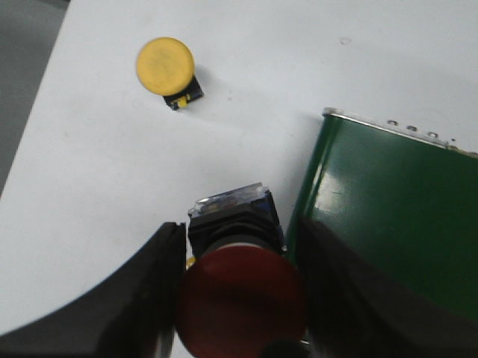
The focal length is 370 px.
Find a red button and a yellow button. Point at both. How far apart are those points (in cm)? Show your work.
Red button: at (241, 297), depth ≈ 9.8 cm
Yellow button: at (165, 66), depth ≈ 24.0 cm
Gap across the image ≈ 11.1 cm
Depth gap = 24.0 - 9.8 = 14.2 cm
Total distance = √(gap across the image² + depth gap²) = √(11.1² + 14.2²) = 18.0 cm
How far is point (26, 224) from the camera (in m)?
0.316
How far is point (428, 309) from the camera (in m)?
0.070
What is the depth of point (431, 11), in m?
0.311
